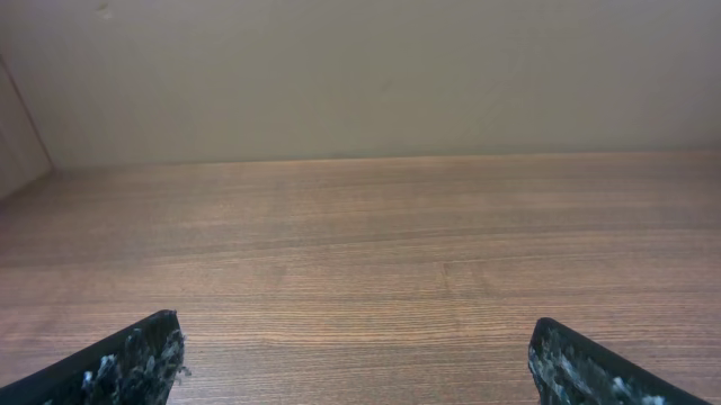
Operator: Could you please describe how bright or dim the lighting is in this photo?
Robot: Fairly dim and soft
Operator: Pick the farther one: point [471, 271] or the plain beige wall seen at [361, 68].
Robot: the plain beige wall seen at [361, 68]
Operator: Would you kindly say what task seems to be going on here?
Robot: No clear task; nothing being handled
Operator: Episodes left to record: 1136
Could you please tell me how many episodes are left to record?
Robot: There are 1136 episodes left to record.
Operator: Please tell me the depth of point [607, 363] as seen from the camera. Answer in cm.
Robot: about 6.9 cm
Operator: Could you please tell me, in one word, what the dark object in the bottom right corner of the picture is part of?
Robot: Gripper
